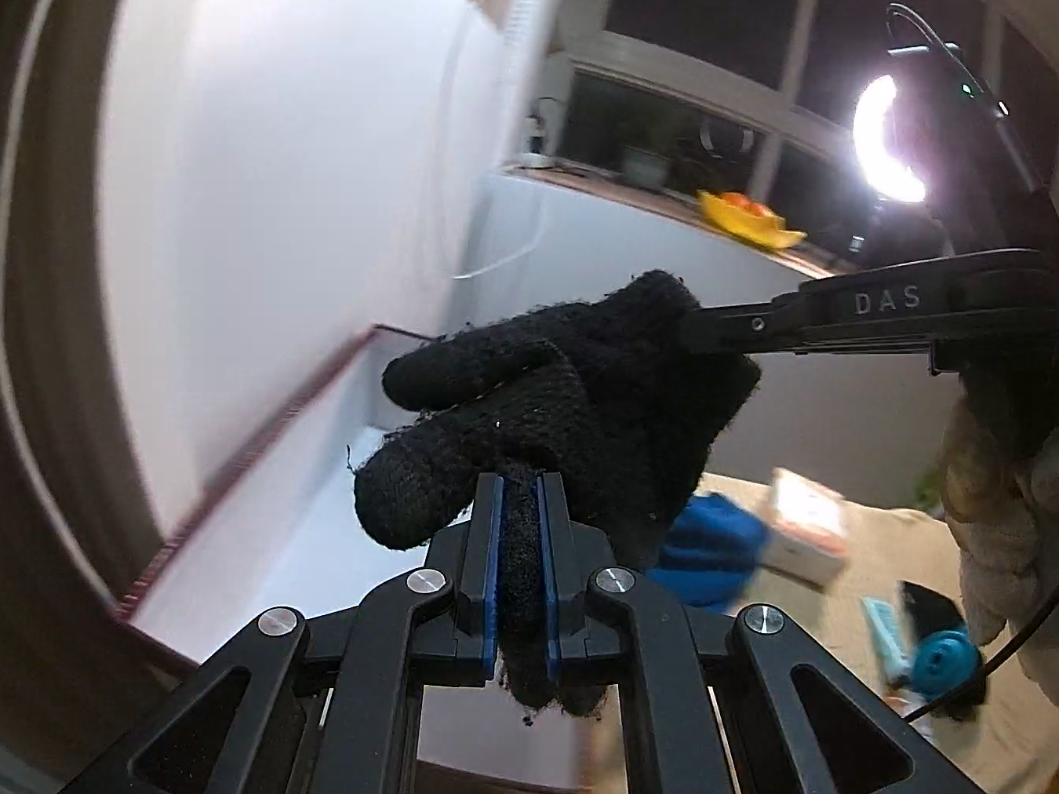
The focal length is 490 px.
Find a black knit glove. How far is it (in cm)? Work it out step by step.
Pixel: (591, 394)
Edges: (412, 352), (663, 538)
Size in pixels = √((663 - 412)² + (538 - 352)²) = 312 px
Physical size ≈ 10.3 cm
Depth = focal length × physical size / size in pixels = 490 × 10.3 / 312 = 16.2 cm
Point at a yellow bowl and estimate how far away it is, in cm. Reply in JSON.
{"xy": [766, 231], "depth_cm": 72.1}
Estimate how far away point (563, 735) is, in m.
0.212
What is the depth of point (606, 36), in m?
1.186
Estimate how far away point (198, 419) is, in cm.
18.0
